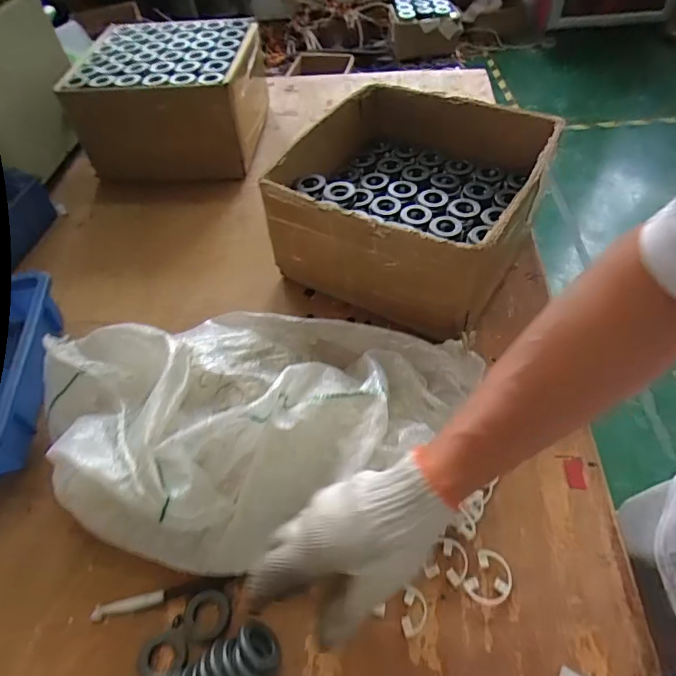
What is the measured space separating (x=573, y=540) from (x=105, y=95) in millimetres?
986

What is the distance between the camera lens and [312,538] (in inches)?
12.91

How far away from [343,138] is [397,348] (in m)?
0.406

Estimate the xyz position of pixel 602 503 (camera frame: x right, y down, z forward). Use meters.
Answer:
(0.280, 0.175, 0.507)

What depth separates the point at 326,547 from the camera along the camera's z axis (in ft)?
1.057

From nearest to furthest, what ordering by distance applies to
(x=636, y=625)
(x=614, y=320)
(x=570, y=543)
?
1. (x=614, y=320)
2. (x=636, y=625)
3. (x=570, y=543)

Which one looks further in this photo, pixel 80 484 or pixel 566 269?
pixel 566 269

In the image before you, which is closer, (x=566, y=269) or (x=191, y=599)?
(x=191, y=599)

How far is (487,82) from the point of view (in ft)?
3.676

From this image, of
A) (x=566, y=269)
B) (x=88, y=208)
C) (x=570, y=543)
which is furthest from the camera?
(x=566, y=269)

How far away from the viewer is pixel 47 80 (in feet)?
3.296

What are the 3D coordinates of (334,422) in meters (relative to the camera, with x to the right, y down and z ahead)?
(-0.004, 0.084, 0.475)

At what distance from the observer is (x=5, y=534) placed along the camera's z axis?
1.747ft

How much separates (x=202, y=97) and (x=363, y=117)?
29.3 centimetres

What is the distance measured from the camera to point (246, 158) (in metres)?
0.961

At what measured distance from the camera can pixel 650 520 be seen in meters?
0.501

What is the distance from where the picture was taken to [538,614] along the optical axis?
44.5cm

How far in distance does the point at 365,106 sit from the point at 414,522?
67.3 centimetres

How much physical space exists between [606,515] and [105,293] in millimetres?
750

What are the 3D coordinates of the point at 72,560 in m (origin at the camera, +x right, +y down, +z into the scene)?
(-0.282, 0.236, 0.507)

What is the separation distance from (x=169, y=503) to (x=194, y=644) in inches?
5.40

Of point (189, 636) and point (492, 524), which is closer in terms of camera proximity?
point (189, 636)

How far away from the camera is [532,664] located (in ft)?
1.387
